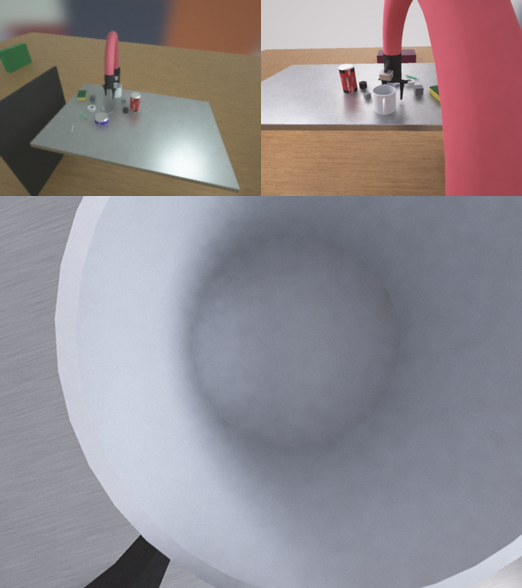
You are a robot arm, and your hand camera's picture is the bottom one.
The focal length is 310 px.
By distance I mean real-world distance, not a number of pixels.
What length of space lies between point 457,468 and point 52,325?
0.143m

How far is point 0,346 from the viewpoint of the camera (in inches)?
4.87

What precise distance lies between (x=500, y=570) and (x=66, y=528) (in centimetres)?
19.3

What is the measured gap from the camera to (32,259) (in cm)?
11.9

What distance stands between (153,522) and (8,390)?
0.117 m

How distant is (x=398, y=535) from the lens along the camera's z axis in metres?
0.064

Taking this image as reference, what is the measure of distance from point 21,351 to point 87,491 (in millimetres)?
63

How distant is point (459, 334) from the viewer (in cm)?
8.3

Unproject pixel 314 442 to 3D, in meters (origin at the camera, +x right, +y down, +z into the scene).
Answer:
(0.022, 0.020, 0.126)

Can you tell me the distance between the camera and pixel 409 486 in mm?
76

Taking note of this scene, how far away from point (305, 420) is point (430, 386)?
0.153 ft

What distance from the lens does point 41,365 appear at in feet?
0.410

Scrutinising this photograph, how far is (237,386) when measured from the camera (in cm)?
12.2

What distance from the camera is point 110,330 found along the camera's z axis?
0.055 metres

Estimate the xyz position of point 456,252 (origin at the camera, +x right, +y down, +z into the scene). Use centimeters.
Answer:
(4.6, -3.3, 7.3)

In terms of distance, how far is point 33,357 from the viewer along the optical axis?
0.124 meters

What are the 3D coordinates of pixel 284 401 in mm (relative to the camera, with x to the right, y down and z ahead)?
(9, 4, 123)
